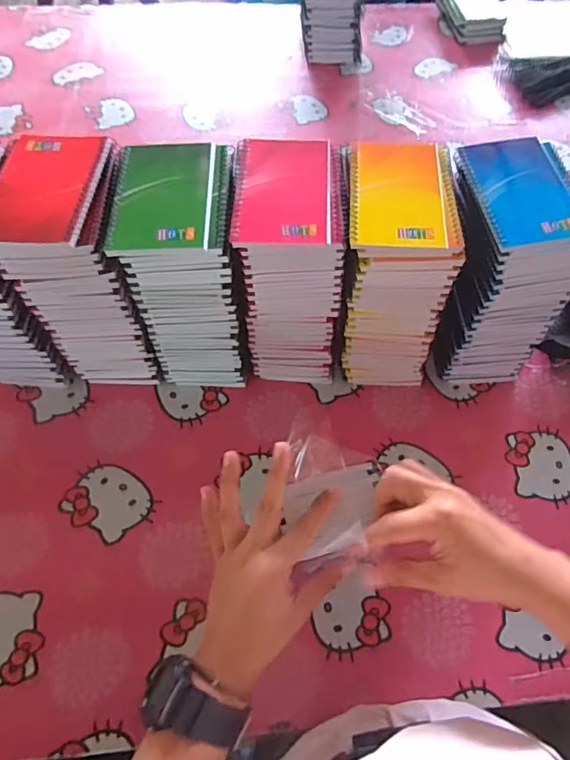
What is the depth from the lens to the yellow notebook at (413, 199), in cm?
44.8
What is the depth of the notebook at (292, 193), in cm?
44.5
